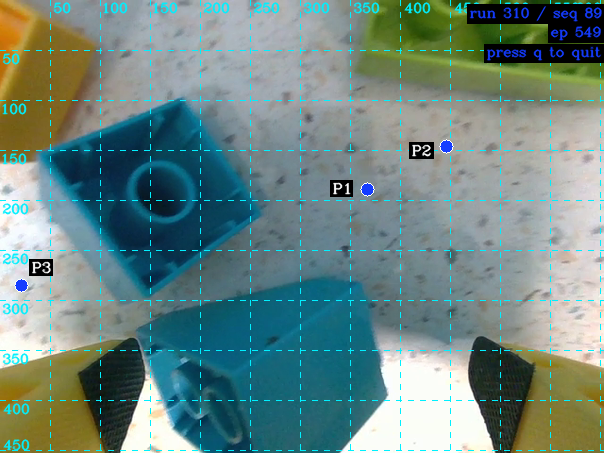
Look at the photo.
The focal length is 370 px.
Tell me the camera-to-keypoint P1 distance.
9.4 centimetres
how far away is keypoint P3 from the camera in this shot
10.1 centimetres
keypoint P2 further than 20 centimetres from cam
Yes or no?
No
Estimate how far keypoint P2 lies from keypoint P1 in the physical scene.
2.2 centimetres
